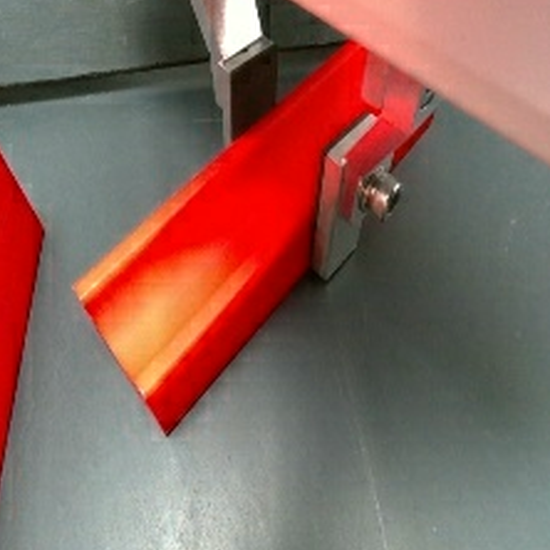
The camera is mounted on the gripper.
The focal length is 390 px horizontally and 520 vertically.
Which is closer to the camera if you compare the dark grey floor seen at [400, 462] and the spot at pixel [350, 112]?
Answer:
The dark grey floor seen at [400, 462].
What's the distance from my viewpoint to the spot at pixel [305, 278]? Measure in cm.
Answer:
14.1 cm.
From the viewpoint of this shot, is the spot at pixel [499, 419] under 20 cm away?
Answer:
Yes.
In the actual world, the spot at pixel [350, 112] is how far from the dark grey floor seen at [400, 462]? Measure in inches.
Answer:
3.7 in.
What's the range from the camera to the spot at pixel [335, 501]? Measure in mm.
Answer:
108 mm.
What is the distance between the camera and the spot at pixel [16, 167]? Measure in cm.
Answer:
16.8 cm.
